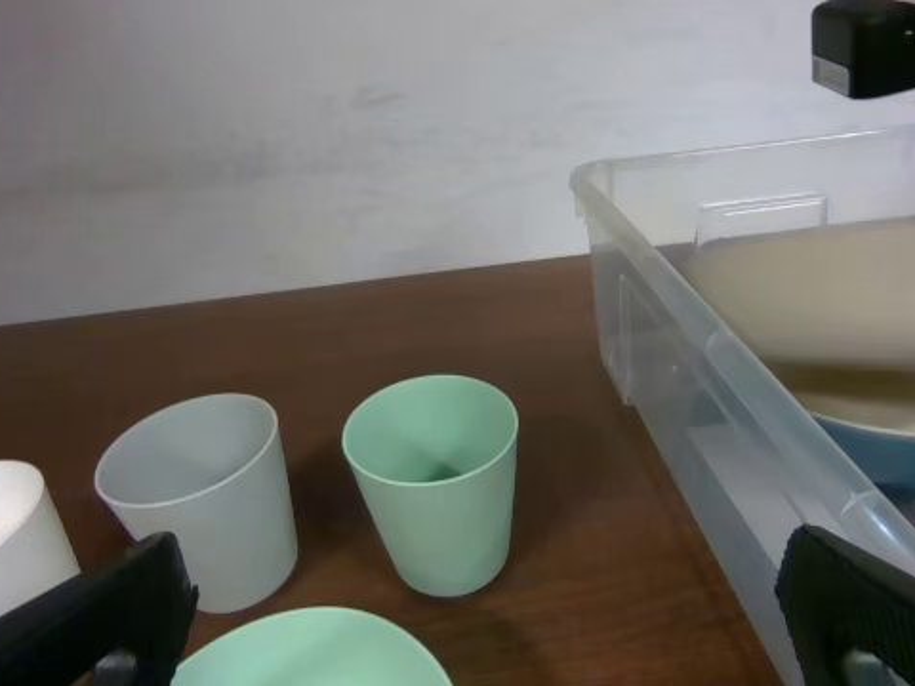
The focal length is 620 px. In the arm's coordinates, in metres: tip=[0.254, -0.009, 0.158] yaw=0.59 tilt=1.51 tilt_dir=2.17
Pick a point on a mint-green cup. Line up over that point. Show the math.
Mint-green cup: at (433, 429)
Spot straight below the gripper: below the picture
Gap right in the picture ~ -0.040 m
Gap up in the picture ~ 0.186 m
Picture right, in the arm's axes = (cos(yaw), sin(yaw)) = (cos(0.59), sin(0.59)) = (0.831, 0.556)
Picture up, in the arm's axes = (-sin(yaw), cos(yaw)) = (-0.556, 0.831)
Move = gap right * picture right + gap up * picture up = -0.040 * (0.831, 0.556) + 0.186 * (-0.556, 0.831) = (-0.137, 0.132) m
New position = tip + move = (0.254, -0.009) + (-0.137, 0.132) = (0.117, 0.123) m
Distance to move = sqrt((-0.137)**2 + 0.132**2) = 0.190 m
Lined up already (within 0.02 m)? 0.190 >= 0.02, so no
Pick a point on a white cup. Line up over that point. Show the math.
White cup: at (191, 473)
Spot straight below the gripper: below the picture
Gap right in the picture ~ -0.163 m
Gap up in the picture ~ 0.172 m
Picture right, in the arm's axes = (cos(yaw), sin(yaw)) = (cos(0.59), sin(0.59)) = (0.831, 0.556)
Picture up, in the arm's axes = (-sin(yaw), cos(yaw)) = (-0.556, 0.831)
Move = gap right * picture right + gap up * picture up = -0.163 * (0.831, 0.556) + 0.172 * (-0.556, 0.831) = (-0.231, 0.052) m
New position = tip + move = (0.254, -0.009) + (-0.231, 0.052) = (0.023, 0.043) m
Distance to move = sqrt((-0.231)**2 + 0.052**2) = 0.237 m
Lined up already (within 0.02 m)? 0.237 >= 0.02, so no
